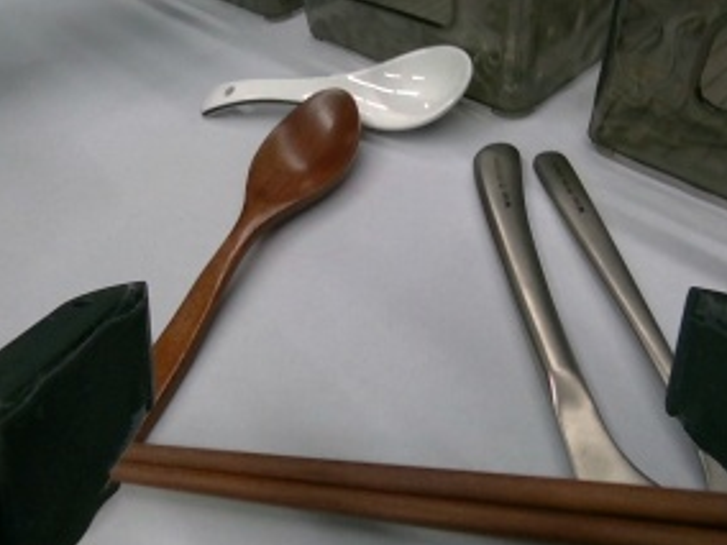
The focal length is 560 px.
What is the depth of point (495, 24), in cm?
21.1
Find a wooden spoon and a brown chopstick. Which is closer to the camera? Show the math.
Wooden spoon: at (303, 162), depth ≈ 21.3 cm
Brown chopstick: at (654, 523), depth ≈ 11.5 cm
Compare the depths: 11.5 < 21.3
Closer to the camera: brown chopstick
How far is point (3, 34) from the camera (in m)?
0.398
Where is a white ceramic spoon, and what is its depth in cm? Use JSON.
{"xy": [408, 88], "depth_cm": 23.6}
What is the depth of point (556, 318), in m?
0.162
